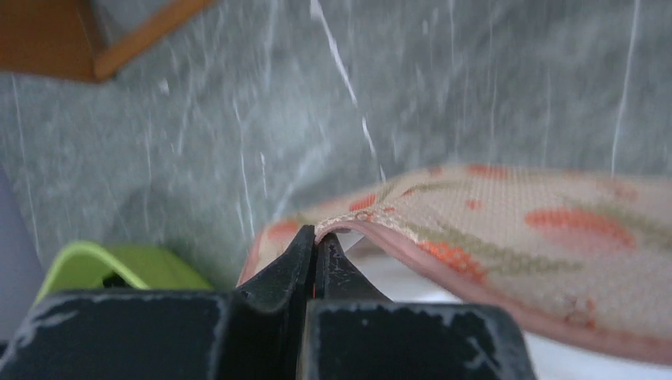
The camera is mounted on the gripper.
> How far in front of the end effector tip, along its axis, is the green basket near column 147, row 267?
About 6 centimeters.
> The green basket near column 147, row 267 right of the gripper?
No.
